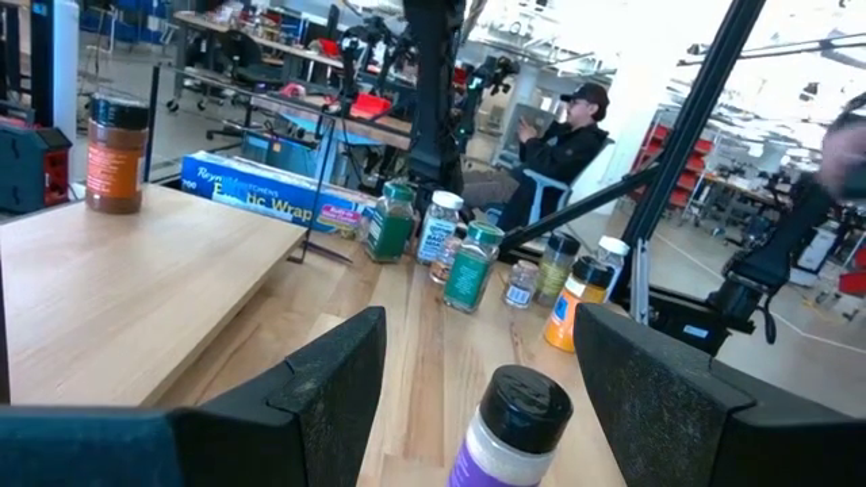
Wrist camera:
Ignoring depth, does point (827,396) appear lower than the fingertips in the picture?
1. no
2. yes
2.
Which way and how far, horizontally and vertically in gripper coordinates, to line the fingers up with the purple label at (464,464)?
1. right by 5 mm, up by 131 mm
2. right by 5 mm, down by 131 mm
2.
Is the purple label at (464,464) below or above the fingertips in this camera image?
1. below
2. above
1.
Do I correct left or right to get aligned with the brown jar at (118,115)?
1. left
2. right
1.
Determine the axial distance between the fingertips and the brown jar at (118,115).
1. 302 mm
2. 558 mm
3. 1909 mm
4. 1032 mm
1.
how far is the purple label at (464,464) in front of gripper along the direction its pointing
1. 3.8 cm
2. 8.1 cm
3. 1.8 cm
2.
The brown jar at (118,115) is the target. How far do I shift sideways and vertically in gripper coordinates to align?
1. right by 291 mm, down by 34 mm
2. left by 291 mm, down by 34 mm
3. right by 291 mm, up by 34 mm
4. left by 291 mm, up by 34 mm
4.
